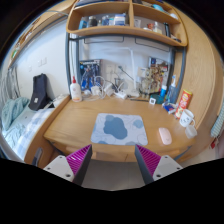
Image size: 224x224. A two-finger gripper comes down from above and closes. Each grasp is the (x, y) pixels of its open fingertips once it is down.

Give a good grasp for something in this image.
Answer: [[158, 139], [172, 138]]

